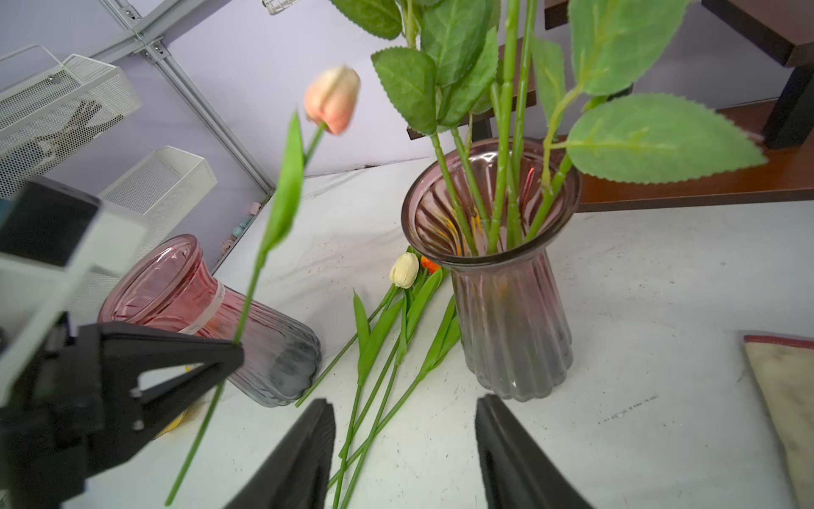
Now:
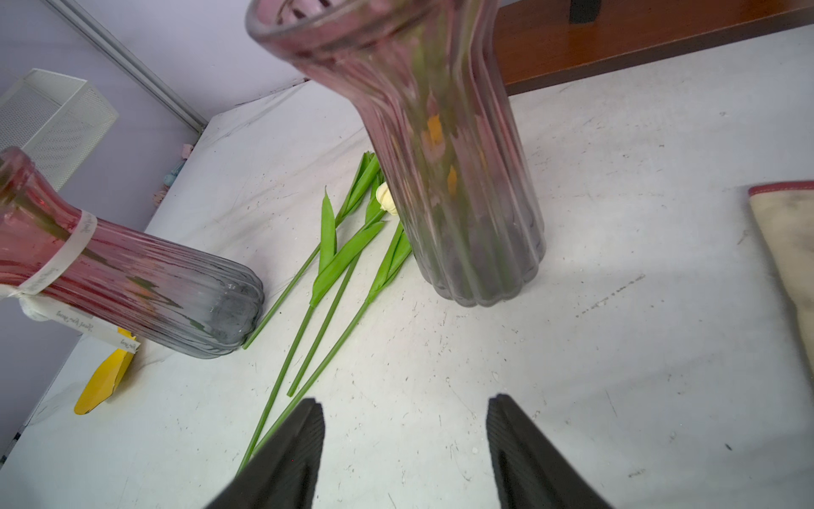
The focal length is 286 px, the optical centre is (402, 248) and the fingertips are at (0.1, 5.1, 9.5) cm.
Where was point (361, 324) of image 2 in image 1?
[409, 399]
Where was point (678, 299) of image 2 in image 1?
[686, 422]
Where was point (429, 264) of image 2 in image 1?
[478, 361]
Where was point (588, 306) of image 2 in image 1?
[608, 415]
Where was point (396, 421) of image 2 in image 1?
[436, 494]
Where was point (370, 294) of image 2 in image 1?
[421, 373]
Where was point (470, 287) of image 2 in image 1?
[509, 383]
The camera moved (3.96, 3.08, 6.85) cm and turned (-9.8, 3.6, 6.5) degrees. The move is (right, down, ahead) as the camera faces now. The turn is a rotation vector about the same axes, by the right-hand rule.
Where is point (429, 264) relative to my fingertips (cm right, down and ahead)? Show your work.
Match in image 1: (478, 361)
Lens distortion: small
Without the rotation = (478, 361) rotated by (9.8, -3.6, -6.5) degrees = (465, 299)
Shift in x = 465 - 429 = 36 px
Pixels from centre = 465 - 402 = 63 px
Depth = (focal length * move right - pixels from centre * move ahead) / shift = (286 * 3.96 - 63 * 6.85) / 36 = (1132.56 - 431.55) / 36 = 701.01 / 36 = 19.5 cm
Right of the camera = (x - centre x) * depth / focal length = (429 - 402) * 19.5 / 286 = 1.8 cm
Down from the camera = (y - centre y) * depth / focal length = (264 - 248) * 19.5 / 286 = 1.1 cm
Offset = (right, down, depth) - fingertips = (1.8, 1.1, 19.5) - (0.1, 5.1, 9.5) = (1.7, -4.0, 10.0) cm
If I closed now, would that point be between the fingertips? no
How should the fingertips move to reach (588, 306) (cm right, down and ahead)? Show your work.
Match in image 1: (608, 415)
Lens distortion: small, but non-square pixels can throw off triangulation
Depth: about 20.9 cm
Right of the camera: about 13.7 cm
Down from the camera: about 3.9 cm
Offset = (right, down, depth) - fingertips = (13.7, 3.9, 20.9) - (0.1, 5.1, 9.5) = (13.6, -1.2, 11.4) cm
If I closed now, would that point be between the fingertips? no
